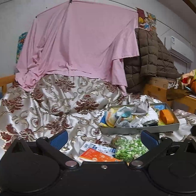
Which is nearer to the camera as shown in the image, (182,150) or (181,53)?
(182,150)

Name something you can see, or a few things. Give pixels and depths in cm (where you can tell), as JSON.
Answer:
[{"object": "bedspread", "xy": [54, 108], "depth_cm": 58.9}, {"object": "tray", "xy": [139, 129]}]

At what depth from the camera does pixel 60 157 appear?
0.208ft

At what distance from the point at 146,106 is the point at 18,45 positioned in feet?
4.635

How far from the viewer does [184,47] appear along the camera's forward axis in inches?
54.63

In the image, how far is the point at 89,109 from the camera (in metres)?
0.704

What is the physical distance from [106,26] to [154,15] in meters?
0.972

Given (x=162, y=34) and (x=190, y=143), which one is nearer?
(x=190, y=143)

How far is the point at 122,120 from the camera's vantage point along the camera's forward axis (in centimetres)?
46.5

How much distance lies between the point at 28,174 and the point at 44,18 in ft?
4.706

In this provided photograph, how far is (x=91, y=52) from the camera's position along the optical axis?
3.768ft

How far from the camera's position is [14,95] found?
54.0 cm

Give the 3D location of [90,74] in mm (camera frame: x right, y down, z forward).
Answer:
(-69, -210, 996)

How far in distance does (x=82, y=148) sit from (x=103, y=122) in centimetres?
21.1

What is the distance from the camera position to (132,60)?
3.096 ft

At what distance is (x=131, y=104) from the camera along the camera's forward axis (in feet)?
2.359

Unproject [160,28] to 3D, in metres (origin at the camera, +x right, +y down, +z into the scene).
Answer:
(0.989, -1.154, 1.369)

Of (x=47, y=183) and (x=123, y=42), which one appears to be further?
(x=123, y=42)
